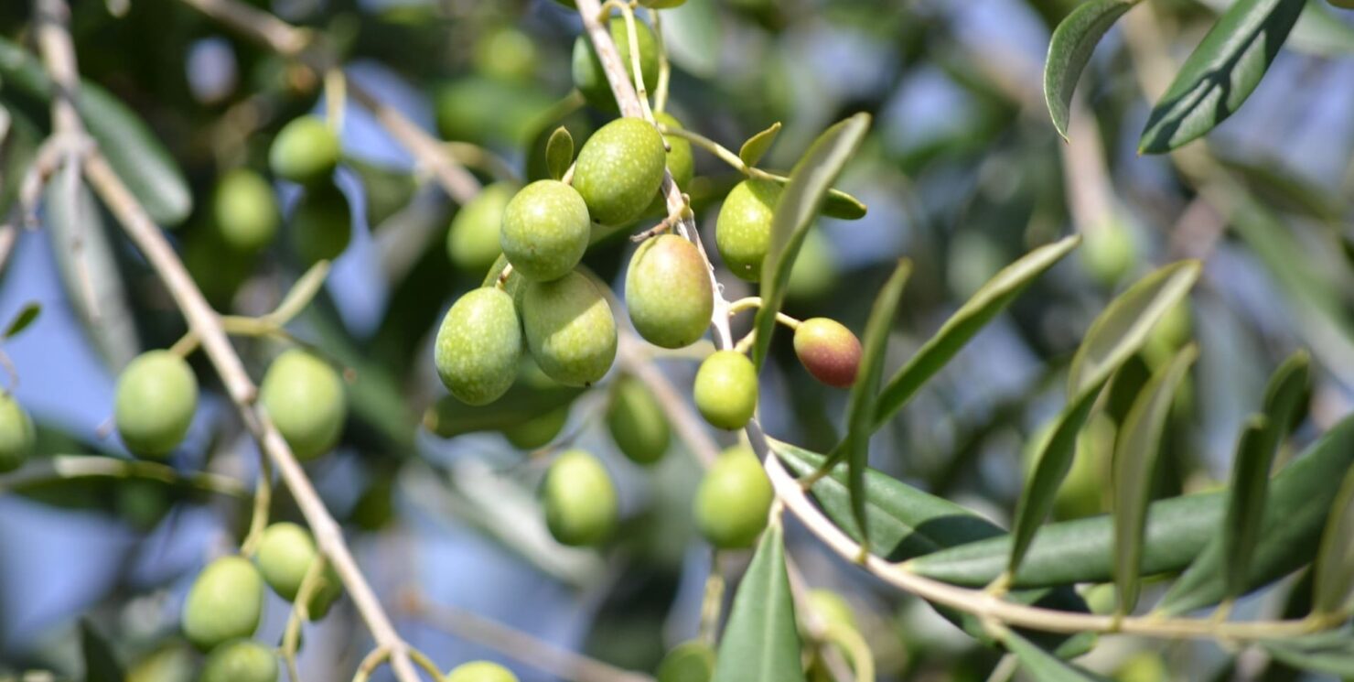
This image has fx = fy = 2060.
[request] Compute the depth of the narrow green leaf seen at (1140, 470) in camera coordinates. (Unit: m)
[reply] 0.325 meters
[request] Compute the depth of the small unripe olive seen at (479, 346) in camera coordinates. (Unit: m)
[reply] 0.347 meters
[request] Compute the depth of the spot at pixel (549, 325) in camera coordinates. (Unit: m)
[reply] 0.344 meters
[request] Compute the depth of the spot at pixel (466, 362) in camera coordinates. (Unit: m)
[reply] 0.348 meters
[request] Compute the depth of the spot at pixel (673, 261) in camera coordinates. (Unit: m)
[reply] 0.332 meters
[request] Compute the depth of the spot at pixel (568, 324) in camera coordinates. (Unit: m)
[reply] 0.343 meters
